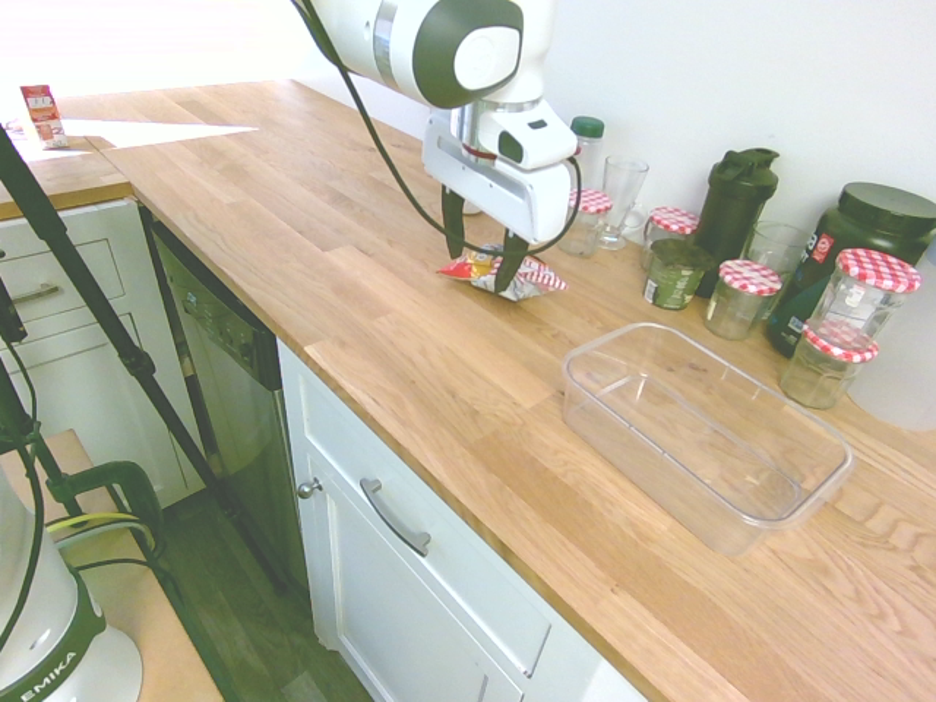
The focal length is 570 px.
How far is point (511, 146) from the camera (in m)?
0.523
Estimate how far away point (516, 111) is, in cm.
52.5
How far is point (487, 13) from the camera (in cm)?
42.2
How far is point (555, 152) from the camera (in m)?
0.523
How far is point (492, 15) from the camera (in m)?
0.424
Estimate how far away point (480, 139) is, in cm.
54.1
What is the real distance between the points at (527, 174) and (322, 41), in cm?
21.3
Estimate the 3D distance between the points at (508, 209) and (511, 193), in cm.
1.8
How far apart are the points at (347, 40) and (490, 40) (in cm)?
12.3
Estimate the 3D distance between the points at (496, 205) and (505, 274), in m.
0.083
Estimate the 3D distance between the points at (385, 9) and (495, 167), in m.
0.185
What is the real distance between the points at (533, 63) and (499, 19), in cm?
8.4
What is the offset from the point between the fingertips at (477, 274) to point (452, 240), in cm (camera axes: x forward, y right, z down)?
-0.4, -3.0, -4.1
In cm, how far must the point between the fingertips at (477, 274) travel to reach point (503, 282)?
5.4
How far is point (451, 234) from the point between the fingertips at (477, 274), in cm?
5.7
